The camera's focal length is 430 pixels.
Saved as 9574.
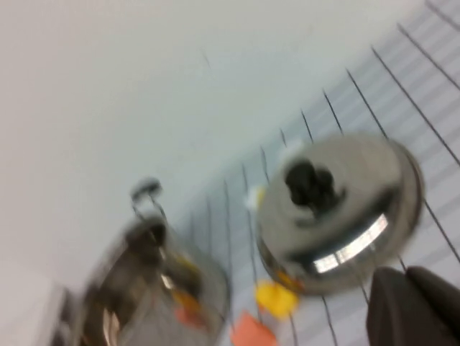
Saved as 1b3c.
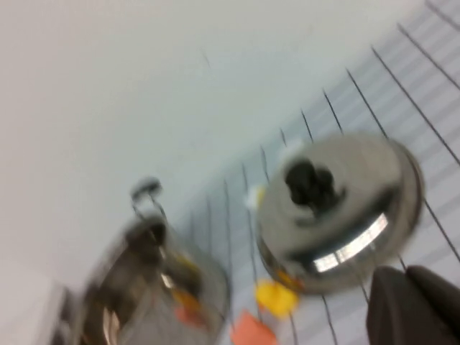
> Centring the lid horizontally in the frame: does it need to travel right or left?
Left
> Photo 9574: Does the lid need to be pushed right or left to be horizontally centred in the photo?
Left
